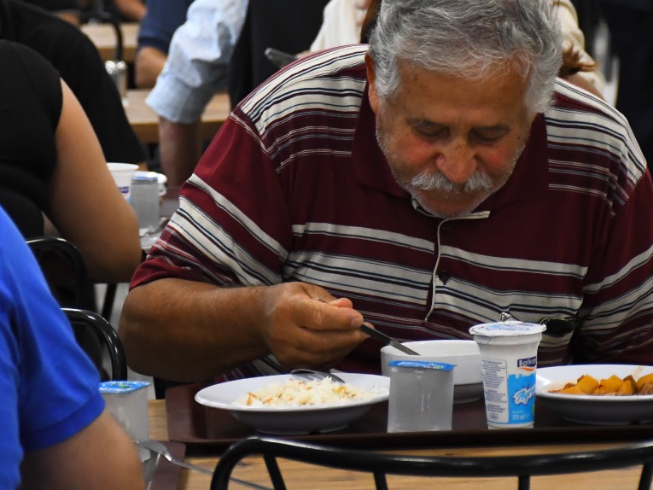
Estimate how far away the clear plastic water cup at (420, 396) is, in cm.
369.7
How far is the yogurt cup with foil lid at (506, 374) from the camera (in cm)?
369.5
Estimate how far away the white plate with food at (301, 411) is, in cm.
379.5
